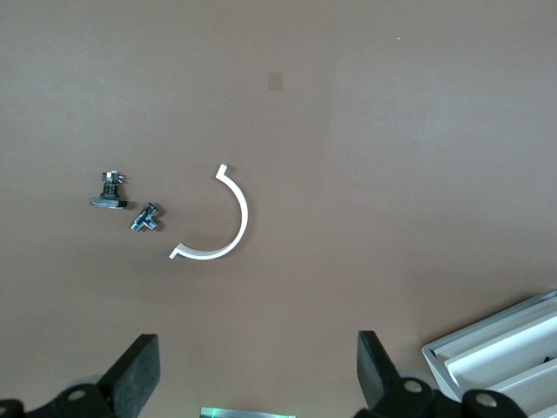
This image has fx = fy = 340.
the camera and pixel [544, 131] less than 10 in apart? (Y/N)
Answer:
N.
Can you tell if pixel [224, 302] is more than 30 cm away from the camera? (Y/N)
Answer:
Y.
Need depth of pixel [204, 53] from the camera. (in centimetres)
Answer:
It's 56.2 cm away.
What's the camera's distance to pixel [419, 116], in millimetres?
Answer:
Pixel [419, 116] sits about 576 mm away.
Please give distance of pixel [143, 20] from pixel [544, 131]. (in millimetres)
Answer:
Close to 706 mm.
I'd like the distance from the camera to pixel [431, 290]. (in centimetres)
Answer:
Maybe 63.0 cm.
